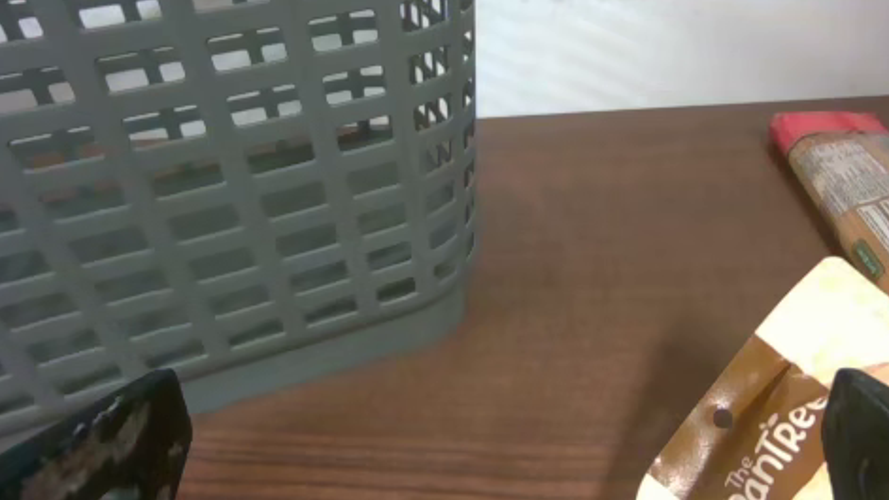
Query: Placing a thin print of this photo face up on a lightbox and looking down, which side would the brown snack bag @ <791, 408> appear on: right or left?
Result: right
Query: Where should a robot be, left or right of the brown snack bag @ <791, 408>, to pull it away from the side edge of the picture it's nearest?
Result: left
